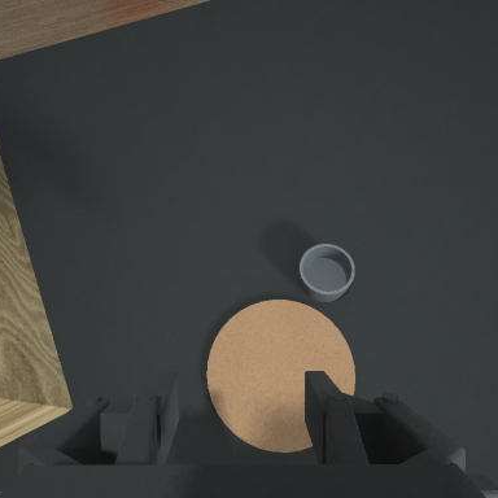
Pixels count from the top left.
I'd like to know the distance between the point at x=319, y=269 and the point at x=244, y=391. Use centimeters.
Around 9.4 centimeters.
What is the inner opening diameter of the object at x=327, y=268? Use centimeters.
Around 3.1 centimeters.
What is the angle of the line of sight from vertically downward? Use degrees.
Around 25°.
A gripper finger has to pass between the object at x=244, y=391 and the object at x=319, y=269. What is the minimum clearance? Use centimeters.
Around 0.6 centimeters.
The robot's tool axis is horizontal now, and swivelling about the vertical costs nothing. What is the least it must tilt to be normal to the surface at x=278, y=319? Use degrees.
Around 90°.
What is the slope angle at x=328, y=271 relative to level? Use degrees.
Around 0°.
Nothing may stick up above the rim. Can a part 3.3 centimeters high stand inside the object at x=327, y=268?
Nope.
